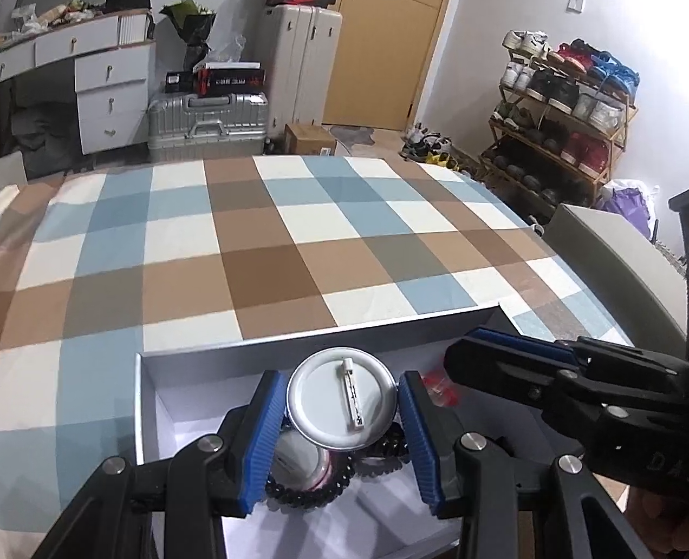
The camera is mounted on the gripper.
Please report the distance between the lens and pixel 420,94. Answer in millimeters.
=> 2125
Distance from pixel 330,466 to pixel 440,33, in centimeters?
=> 255.6
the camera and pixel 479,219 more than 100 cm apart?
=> no
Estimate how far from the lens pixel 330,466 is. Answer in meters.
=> 0.141
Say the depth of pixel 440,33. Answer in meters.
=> 1.801
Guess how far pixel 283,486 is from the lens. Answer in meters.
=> 0.128
